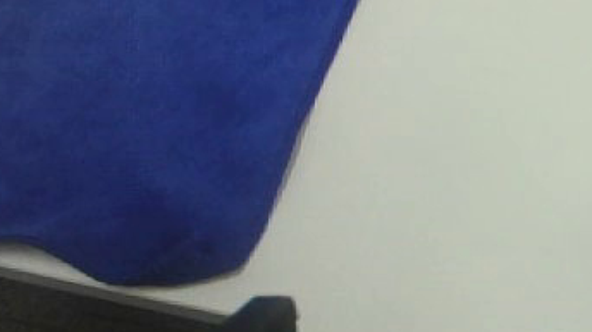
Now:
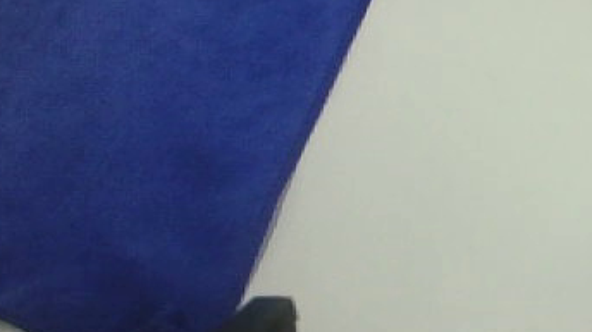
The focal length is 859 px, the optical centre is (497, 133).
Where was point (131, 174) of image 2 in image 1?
[154, 110]
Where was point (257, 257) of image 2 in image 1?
[279, 187]
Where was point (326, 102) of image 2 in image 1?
[342, 39]
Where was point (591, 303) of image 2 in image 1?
out of view
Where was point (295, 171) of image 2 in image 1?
[314, 106]
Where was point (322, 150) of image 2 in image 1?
[340, 86]
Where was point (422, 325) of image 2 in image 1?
[441, 252]
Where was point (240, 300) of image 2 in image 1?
[264, 229]
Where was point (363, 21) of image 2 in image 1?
out of view
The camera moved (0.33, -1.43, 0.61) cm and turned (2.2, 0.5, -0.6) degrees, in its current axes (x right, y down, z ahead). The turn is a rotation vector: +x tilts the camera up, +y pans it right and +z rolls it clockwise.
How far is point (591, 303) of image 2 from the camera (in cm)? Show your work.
Same point in image 1: out of view, so can't triangulate
Depth ≈ 34.1 cm
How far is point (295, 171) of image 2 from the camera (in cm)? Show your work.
Same point in image 1: (314, 106)
Lens distortion: small
Corrected for the turn = (314, 106) rotated by (-2.2, -0.5, 0.6) degrees = (306, 137)
Parallax in y = 137 - 171 = -34 px
Pixels from centre = 137 - 133 = 4 px
Depth = (focal length * move down - pixels from centre * move ahead) / parallax = (859 * (-1.43) - 4 * 0.61) / (-34) = (-1228.37 - 2.44) / (-34) = -1230.81 / (-34) = 36.2 cm
